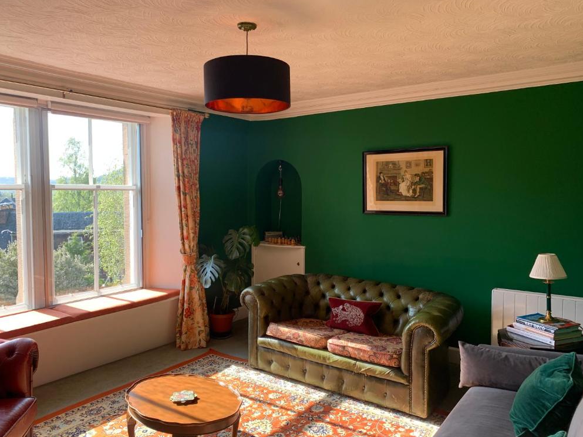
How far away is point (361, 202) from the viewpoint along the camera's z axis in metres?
5.02

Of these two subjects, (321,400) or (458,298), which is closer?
(321,400)

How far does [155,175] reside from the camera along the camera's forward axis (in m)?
5.16

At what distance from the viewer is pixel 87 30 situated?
9.38 feet

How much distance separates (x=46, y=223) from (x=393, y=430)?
3436 millimetres

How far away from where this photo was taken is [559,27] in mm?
2820

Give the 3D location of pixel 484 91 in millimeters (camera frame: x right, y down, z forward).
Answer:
(1732, -1142, 4201)

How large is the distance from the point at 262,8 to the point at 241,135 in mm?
3404

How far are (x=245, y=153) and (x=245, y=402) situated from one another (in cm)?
322

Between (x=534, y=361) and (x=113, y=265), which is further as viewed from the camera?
(x=113, y=265)

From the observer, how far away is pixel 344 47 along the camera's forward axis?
3.24 m

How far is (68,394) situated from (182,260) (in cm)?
173

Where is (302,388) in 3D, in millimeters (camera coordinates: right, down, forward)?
(90, 1434, 3949)

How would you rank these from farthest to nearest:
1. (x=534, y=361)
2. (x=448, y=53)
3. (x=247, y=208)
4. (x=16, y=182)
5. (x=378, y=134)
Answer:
(x=247, y=208), (x=378, y=134), (x=16, y=182), (x=448, y=53), (x=534, y=361)

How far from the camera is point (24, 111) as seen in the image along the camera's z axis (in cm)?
413

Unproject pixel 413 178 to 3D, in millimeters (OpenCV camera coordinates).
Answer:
(1198, -393, 4612)

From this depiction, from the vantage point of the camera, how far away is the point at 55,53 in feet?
11.0

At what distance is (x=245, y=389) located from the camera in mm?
3912

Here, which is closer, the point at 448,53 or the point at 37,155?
the point at 448,53

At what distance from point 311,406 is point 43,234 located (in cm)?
282

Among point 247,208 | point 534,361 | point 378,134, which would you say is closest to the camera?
point 534,361

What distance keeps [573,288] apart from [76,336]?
4.28m

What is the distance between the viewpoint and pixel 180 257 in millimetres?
5130
